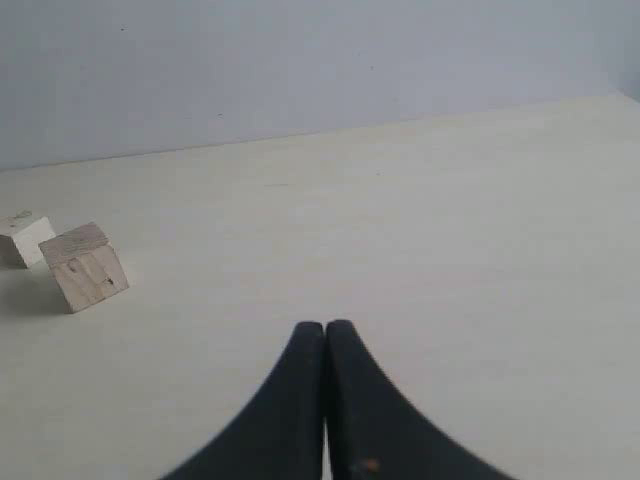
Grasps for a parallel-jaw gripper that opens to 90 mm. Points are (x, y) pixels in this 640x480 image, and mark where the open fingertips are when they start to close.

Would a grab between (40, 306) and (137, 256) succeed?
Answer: Yes

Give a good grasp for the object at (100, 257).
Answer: [[43, 289], [126, 253]]

